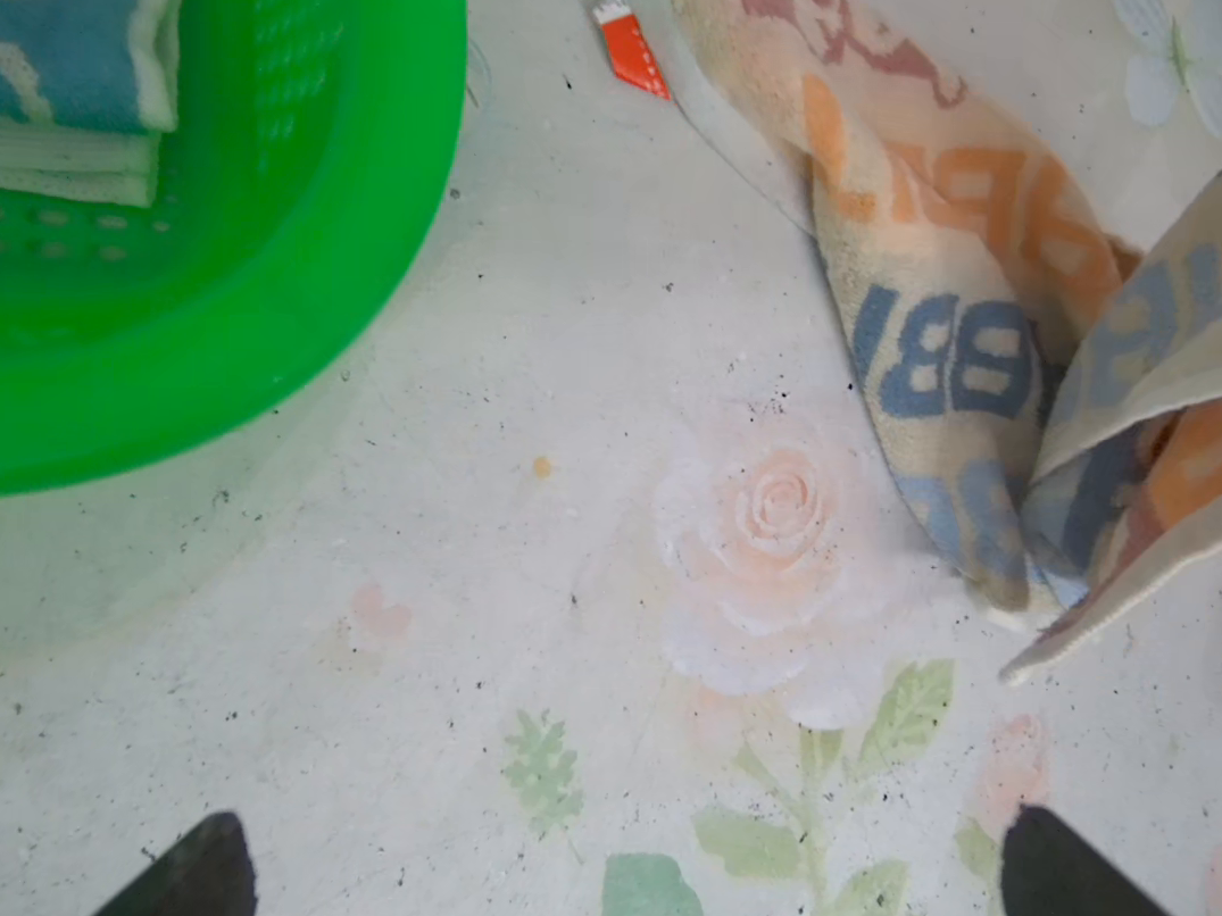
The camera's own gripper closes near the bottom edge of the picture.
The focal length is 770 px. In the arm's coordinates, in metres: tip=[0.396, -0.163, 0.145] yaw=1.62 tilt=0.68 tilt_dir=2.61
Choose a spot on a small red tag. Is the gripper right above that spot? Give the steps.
Small red tag: pixel (632, 43)
Spot straight below the gripper: (432, 659)
Gap right in the image: about 0.059 m
Gap up in the image: about 0.178 m
Image right, in the arm's axes = (cos(yaw), sin(yaw)) = (cos(1.62), sin(1.62)) = (-0.049, 0.999)
Image up, in the arm's axes = (-sin(yaw), cos(yaw)) = (-0.999, -0.049)
Move = gap right * image right + gap up * image up = 0.059 * (-0.049, 0.999) + 0.178 * (-0.999, -0.049) = (-0.181, 0.050) m
Goal = tip + move = (0.396, -0.163) + (-0.181, 0.050) = (0.215, -0.113) m
Distance to move = sqrt((-0.181)^2 + 0.050^2) = 0.188 m
Lined up (within 0.02 m)? 0.188 >= 0.02, so no
